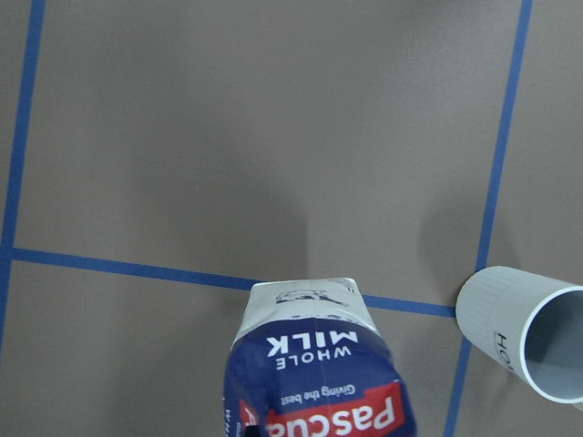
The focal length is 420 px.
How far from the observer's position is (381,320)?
0.38 meters

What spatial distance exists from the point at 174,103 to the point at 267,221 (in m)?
0.12

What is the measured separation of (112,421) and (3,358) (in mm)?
102

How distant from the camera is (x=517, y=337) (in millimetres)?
292

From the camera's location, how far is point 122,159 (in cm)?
34.0

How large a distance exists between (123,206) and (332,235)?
0.17m

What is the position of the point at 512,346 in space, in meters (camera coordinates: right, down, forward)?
(0.155, 0.088, 0.297)

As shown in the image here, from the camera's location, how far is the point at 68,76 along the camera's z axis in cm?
33.0

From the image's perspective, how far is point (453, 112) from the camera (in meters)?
0.37

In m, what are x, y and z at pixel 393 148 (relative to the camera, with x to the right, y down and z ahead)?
(0.087, -0.062, 0.364)

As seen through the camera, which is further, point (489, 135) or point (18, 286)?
point (489, 135)

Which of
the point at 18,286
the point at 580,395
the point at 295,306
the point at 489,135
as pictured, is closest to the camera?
the point at 295,306

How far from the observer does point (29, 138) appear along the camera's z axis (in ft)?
1.08

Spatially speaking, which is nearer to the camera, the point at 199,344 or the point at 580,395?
the point at 580,395

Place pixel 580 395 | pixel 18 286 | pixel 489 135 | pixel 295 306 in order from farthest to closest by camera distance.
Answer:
pixel 489 135 → pixel 18 286 → pixel 580 395 → pixel 295 306

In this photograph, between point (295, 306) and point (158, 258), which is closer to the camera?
point (295, 306)

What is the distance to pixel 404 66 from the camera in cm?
35.9

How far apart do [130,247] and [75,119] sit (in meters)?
0.11

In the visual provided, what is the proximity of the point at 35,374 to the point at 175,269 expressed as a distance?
14.3cm

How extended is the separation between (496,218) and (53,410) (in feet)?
1.36

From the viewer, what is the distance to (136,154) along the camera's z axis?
1.117 ft

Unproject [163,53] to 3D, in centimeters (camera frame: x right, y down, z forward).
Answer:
(-10.2, -13.3, 33.7)

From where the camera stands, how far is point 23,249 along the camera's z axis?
33.7cm
